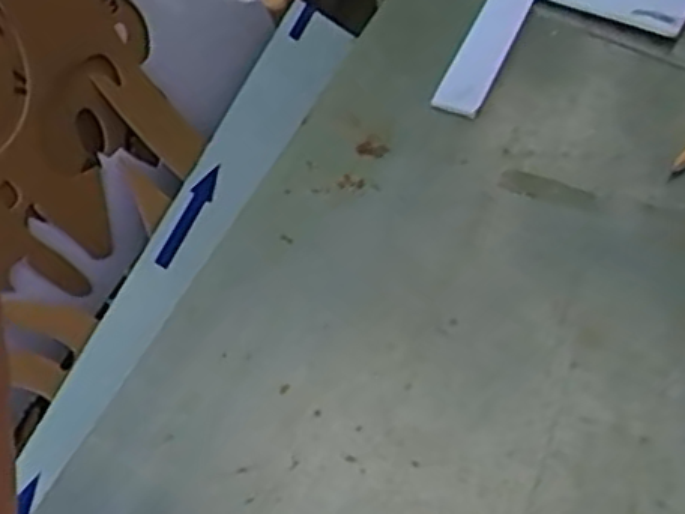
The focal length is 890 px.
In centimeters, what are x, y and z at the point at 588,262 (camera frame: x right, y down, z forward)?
(12.7, 0.3, 45.6)

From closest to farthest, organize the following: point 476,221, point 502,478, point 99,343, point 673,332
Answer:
point 502,478 < point 673,332 < point 476,221 < point 99,343

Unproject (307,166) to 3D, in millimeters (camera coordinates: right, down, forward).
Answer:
(-19, -50, 490)

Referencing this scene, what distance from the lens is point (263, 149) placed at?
4.984 ft

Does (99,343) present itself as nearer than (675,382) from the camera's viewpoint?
No

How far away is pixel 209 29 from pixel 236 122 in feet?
0.52

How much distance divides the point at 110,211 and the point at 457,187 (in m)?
0.96

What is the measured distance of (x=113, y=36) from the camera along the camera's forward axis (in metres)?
1.35

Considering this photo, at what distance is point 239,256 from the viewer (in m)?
0.46

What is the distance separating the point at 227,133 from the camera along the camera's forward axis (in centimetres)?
152.4

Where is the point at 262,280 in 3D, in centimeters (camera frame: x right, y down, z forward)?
(-4.1, 1.2, 45.3)

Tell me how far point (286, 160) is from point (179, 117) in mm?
992

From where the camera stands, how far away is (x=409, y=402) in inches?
15.68

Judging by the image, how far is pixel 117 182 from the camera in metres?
1.36

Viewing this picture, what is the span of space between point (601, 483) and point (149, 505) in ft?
0.62

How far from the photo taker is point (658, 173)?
0.50 meters

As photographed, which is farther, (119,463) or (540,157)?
(540,157)

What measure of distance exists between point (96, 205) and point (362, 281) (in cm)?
98.3

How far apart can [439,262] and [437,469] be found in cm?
11.7

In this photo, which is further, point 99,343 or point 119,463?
point 99,343

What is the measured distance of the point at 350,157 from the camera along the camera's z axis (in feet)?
1.64

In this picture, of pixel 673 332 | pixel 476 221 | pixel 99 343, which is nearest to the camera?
pixel 673 332

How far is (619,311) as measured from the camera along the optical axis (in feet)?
1.43
